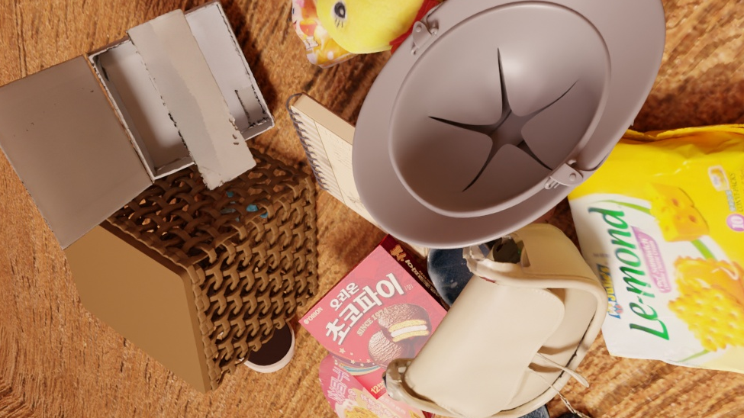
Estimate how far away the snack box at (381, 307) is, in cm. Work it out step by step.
Edge pixels: (329, 353), (422, 260)
True span across the view ~ 15.5 cm
Span in the image = sqrt((422 - 329)**2 + (353 - 260)**2) = 132 px
Focal length ~ 700 px
Distance = focal length * true span / span in the image = 700 * 15.5 / 132 = 82.2 cm
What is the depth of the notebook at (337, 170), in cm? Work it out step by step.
Edge pixels: (292, 96), (380, 228)
True span across the view ~ 16.9 cm
Span in the image = sqrt((380 - 292)**2 + (228 - 96)**2) = 159 px
Distance = focal length * true span / span in the image = 700 * 16.9 / 159 = 74.4 cm
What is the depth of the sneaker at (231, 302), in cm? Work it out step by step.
Edge pixels: (152, 248), (312, 248)
True span across the view ~ 25.5 cm
Span in the image = 312 - 152 = 160 px
Distance = focal length * true span / span in the image = 700 * 25.5 / 160 = 111.6 cm
